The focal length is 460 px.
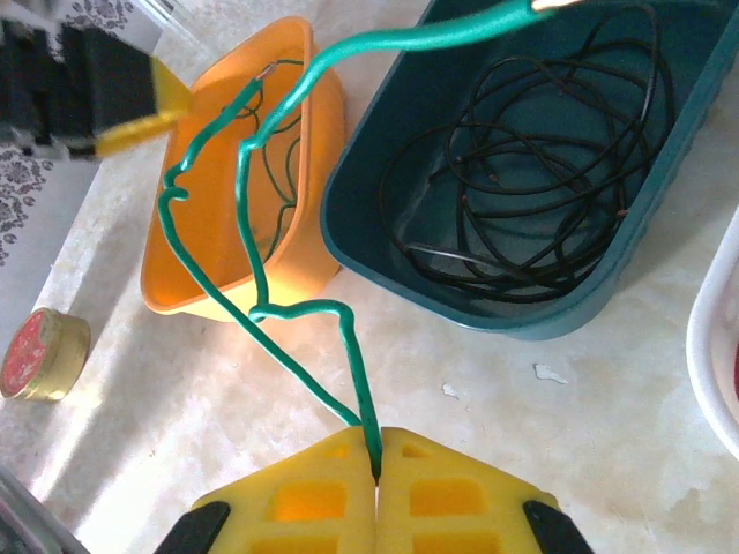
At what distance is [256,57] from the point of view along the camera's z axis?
394mm

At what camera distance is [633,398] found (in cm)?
20.2

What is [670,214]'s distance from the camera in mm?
220

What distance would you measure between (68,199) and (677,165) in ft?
2.537

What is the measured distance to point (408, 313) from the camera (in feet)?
0.928

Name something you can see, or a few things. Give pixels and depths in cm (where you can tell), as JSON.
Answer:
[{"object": "dark teal rectangular plastic tub", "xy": [381, 248], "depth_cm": 28.8}, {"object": "small red-and-gold round tin", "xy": [40, 352], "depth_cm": 45.6}, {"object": "thin curly green wire", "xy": [439, 37]}, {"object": "white plastic tub", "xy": [710, 335], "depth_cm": 14.3}, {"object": "glossy orange plastic tub", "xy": [219, 266], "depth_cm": 39.7}]

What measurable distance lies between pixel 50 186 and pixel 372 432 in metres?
0.770

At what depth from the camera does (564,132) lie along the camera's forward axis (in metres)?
0.264

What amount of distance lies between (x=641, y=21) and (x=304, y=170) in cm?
21.5

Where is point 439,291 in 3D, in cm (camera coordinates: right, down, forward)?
(4.1, 0.6, 26.9)

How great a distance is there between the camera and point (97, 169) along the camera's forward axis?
712 millimetres

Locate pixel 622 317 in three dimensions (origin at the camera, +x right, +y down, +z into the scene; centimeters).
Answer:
(12.1, 1.7, 21.6)

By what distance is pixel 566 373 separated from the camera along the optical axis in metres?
0.221

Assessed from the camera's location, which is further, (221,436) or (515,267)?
(221,436)

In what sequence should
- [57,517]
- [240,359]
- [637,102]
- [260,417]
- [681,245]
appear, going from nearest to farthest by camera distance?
[681,245]
[637,102]
[260,417]
[240,359]
[57,517]

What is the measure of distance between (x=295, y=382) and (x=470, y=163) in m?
0.187

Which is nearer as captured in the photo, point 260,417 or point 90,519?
point 260,417

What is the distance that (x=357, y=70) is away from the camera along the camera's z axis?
399mm
